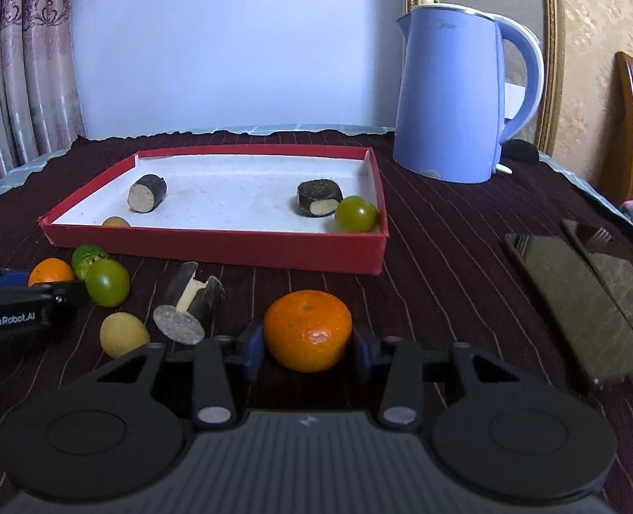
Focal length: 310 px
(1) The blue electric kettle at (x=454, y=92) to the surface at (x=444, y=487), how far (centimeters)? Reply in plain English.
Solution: Straight line: 39.4 cm.
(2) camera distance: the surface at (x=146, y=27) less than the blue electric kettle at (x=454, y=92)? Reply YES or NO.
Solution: NO.
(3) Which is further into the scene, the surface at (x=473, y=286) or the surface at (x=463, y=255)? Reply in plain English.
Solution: The surface at (x=463, y=255) lies farther out.
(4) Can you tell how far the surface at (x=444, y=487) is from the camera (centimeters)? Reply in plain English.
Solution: Somewhere near 3.8 cm.
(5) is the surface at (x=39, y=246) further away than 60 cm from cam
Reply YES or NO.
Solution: NO.
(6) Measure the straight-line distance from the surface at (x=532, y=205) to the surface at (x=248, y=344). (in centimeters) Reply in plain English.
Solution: roughly 36.8 cm
